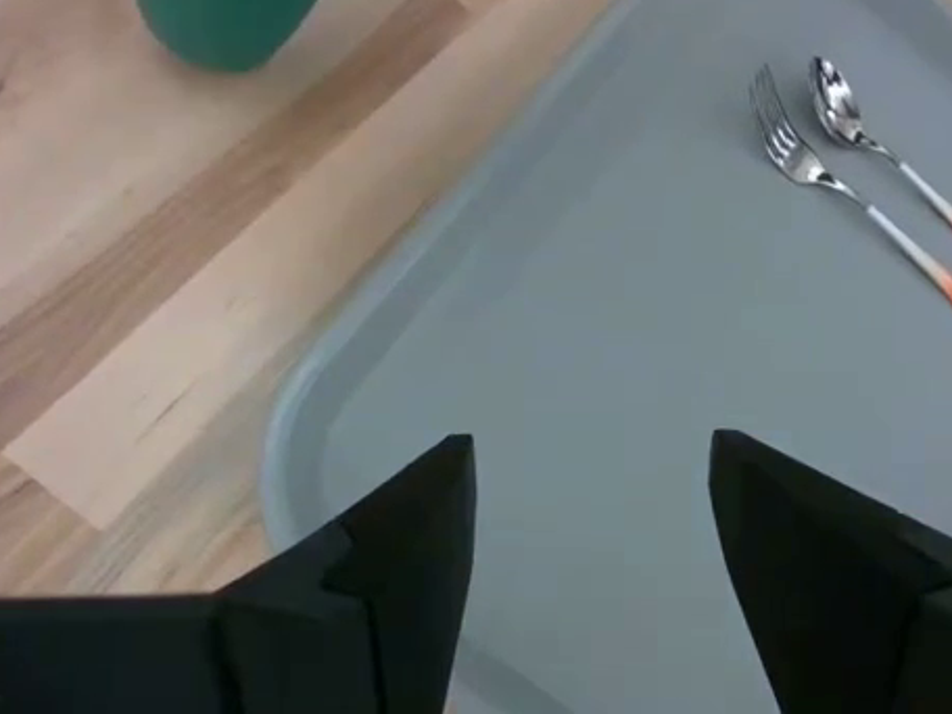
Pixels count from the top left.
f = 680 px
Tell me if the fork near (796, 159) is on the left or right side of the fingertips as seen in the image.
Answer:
right
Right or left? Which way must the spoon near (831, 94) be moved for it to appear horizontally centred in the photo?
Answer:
left
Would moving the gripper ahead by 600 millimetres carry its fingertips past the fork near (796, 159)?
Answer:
yes
